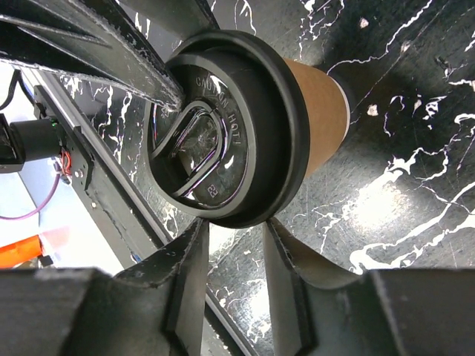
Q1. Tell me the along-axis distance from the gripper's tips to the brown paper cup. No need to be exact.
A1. 45 mm

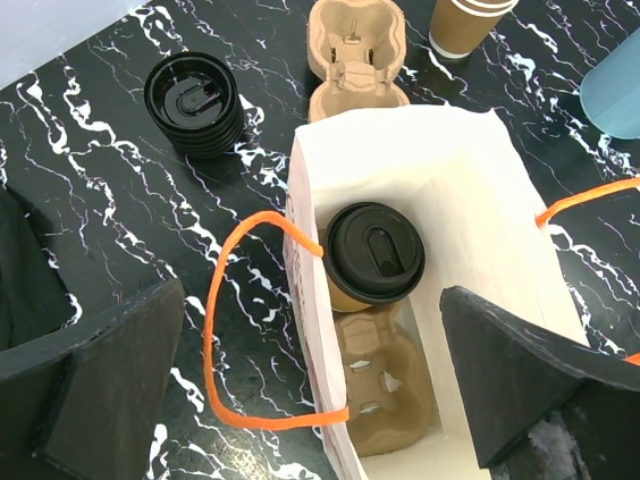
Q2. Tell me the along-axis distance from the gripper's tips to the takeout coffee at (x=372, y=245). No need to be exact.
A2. 147 mm

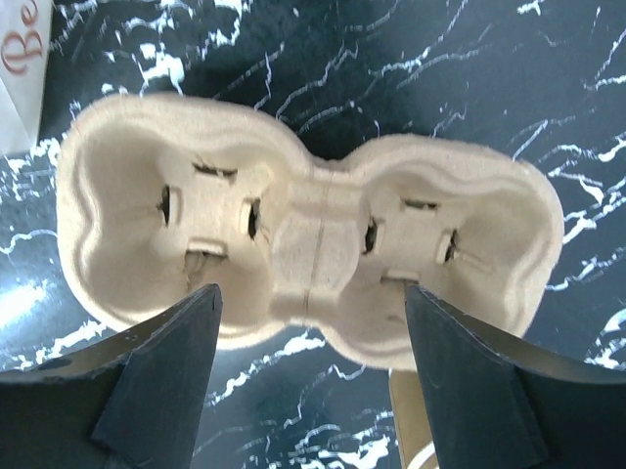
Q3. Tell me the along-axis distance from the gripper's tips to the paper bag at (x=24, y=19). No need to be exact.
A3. 104 mm

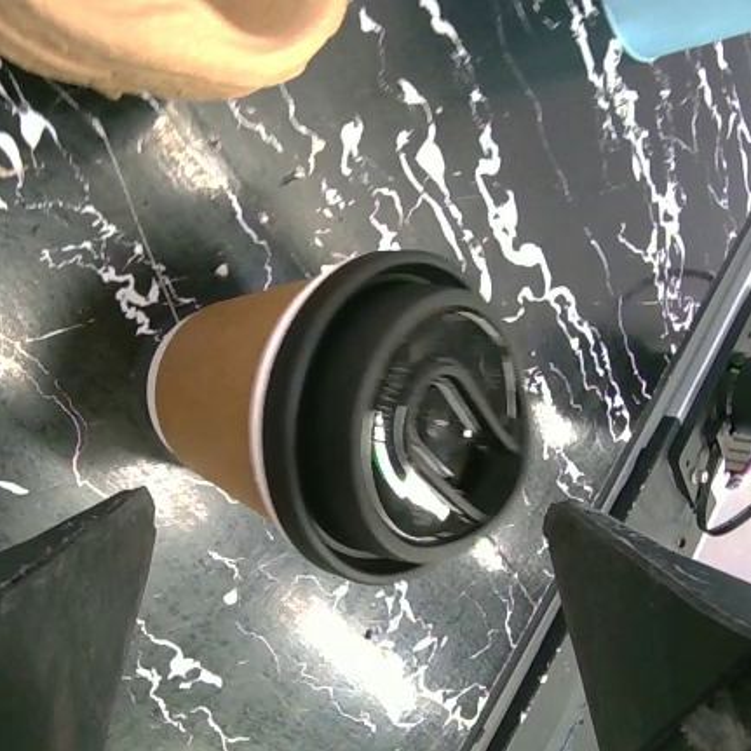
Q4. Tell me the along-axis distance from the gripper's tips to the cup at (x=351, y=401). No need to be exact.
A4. 20 mm

